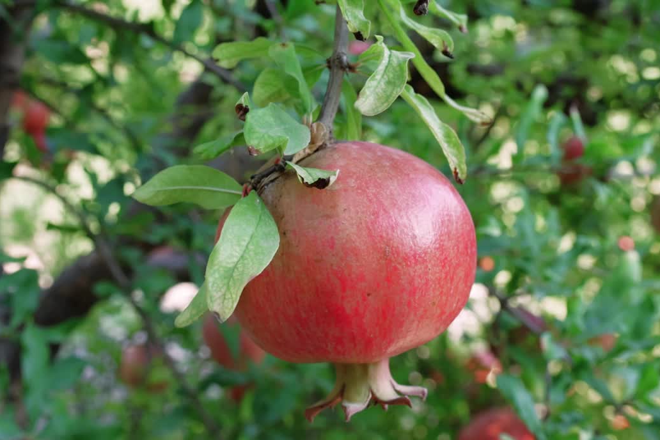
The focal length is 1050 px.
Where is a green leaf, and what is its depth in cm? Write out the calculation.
Location: (239, 254)
Edges: (214, 311), (262, 200)
Apparent size = sqrt((262 - 214)^2 + (311 - 200)^2) = 121 px
Real size ≈ 4.3 cm
Distance = focal length * real size / apparent size = 1050 * 4.3 / 121 = 37.3 cm
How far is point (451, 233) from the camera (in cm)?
41.1
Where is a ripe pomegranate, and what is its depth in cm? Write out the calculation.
Location: (361, 270)
Edges: (307, 418), (405, 152)
Apparent size = sqrt((405 - 307)^2 + (418 - 152)^2) = 283 px
Real size ≈ 10.8 cm
Distance = focal length * real size / apparent size = 1050 * 10.8 / 283 = 40.1 cm
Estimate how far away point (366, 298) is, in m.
0.39
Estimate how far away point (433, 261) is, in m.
0.40
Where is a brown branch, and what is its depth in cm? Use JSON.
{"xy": [139, 311], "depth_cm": 74.1}
